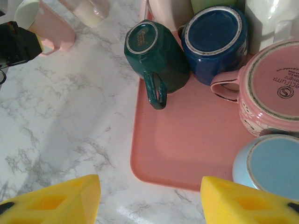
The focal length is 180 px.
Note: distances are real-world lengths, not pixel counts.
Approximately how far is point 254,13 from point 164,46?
112mm

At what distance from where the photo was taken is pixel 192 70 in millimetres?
290

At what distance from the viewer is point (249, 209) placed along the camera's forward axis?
0.229 feet

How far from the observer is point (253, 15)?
0.715 ft

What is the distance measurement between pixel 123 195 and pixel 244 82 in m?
0.27

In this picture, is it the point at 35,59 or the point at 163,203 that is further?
the point at 35,59

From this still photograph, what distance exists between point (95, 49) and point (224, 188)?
44.2 cm

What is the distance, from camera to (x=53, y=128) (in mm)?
443

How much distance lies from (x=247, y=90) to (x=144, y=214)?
0.25 metres

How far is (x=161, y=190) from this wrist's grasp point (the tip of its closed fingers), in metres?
0.23

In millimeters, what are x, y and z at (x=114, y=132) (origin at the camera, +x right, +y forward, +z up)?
(-70, 367, -38)

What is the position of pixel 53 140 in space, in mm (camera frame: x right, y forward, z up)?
(-228, 434, -63)

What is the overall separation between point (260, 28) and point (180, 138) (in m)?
0.19

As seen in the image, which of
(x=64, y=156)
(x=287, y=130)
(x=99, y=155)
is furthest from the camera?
(x=64, y=156)

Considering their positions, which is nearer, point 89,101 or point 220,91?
point 220,91

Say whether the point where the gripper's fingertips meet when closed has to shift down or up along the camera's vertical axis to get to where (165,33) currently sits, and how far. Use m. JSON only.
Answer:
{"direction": "up", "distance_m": 0.141}

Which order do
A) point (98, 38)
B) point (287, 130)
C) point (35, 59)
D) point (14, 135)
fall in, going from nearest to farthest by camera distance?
1. point (287, 130)
2. point (98, 38)
3. point (14, 135)
4. point (35, 59)

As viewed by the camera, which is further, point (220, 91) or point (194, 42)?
point (220, 91)

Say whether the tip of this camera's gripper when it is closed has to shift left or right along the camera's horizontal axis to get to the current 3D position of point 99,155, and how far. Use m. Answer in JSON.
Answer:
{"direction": "left", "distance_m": 0.100}

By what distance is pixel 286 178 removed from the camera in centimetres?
14.9

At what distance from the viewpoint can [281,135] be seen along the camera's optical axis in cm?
16.2

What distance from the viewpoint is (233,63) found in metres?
0.24

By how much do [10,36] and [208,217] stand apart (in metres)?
0.39

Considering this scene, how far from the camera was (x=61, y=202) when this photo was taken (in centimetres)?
6.7

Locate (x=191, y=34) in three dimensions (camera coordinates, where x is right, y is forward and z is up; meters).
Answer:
(0.056, 0.245, 0.106)

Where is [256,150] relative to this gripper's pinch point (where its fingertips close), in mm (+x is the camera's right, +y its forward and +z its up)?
(96, 72, 2)

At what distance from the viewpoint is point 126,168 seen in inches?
13.28
